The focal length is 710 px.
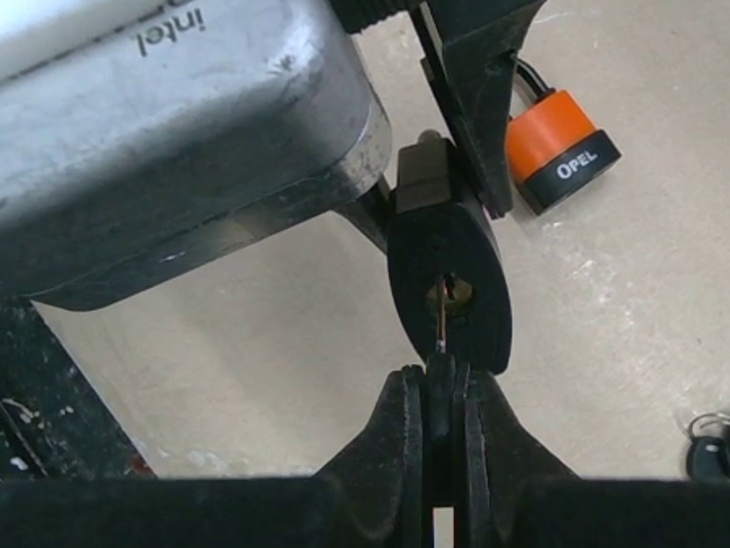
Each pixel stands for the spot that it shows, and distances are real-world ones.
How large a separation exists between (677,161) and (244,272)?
0.21m

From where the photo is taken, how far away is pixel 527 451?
9.2 centimetres

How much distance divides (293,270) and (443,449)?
22.0 centimetres

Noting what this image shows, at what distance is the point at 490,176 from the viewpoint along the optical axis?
0.19m

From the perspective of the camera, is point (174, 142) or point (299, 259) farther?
point (299, 259)

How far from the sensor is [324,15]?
5.7 cm

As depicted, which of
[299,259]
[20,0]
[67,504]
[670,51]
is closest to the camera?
[67,504]

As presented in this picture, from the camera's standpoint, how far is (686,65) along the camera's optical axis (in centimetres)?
33.4

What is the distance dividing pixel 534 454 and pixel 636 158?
273mm

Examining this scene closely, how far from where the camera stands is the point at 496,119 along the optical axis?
169mm

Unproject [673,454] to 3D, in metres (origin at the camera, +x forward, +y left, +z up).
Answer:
(0.312, -0.142, -0.083)

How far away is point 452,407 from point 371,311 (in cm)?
20.1

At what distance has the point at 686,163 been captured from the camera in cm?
32.8

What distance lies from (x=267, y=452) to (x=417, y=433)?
21.5 centimetres

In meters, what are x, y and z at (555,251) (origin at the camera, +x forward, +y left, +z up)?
(0.320, -0.088, 0.011)

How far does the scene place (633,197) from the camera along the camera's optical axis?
325 millimetres

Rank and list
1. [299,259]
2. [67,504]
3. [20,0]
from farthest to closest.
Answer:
[299,259] > [20,0] > [67,504]

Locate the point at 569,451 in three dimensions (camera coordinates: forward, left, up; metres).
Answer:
(0.310, -0.092, -0.079)

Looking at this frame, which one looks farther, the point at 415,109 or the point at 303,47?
the point at 415,109

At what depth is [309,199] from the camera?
73 millimetres

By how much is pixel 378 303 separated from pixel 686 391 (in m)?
0.15

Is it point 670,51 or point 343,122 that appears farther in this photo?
point 670,51

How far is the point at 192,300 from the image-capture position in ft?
1.01
